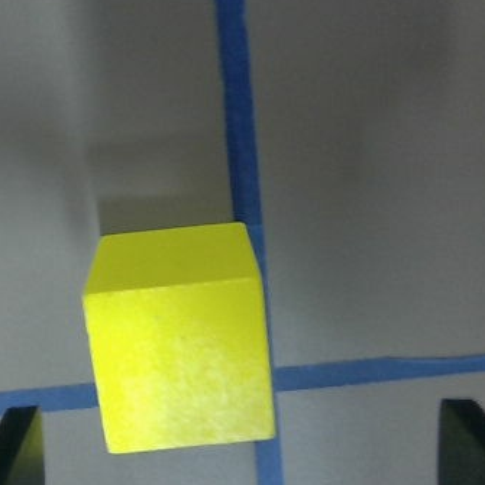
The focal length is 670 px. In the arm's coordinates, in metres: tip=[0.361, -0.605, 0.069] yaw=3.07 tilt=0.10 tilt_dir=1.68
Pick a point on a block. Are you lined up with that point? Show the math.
Block: pixel (173, 296)
Going straight down, the gripper lands at: (228, 363)
Error right in the image ~ -0.015 m
Error up in the image ~ 0.020 m
Image right, in the arm's axes = (cos(yaw), sin(yaw)) = (cos(3.07), sin(3.07)) = (-0.997, 0.072)
Image up, in the arm's axes = (-sin(yaw), cos(yaw)) = (-0.072, -0.997)
Move = error right * image right + error up * image up = -0.015 * (-0.997, 0.072) + 0.020 * (-0.072, -0.997) = (0.014, -0.021) m
New position = tip + move = (0.361, -0.605) + (0.014, -0.021) = (0.375, -0.626) m
Length of the move = sqrt(0.014**2 + (-0.021)**2) = 0.025 m
Lined up (within 0.02 m)? 0.025 >= 0.02, so no
